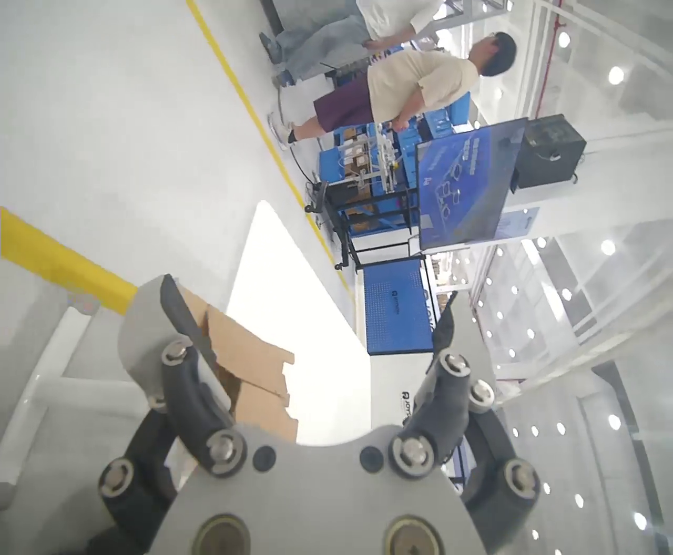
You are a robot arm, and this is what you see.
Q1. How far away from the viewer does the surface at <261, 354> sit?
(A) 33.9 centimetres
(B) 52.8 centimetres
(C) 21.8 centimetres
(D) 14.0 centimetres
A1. (A)

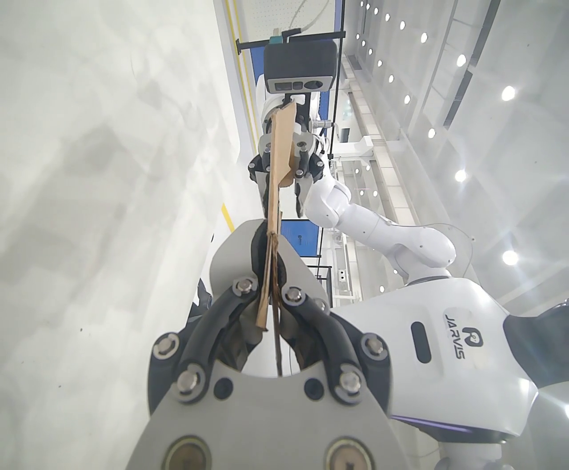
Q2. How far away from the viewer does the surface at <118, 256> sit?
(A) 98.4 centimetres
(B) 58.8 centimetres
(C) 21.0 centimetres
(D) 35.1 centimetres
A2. (C)

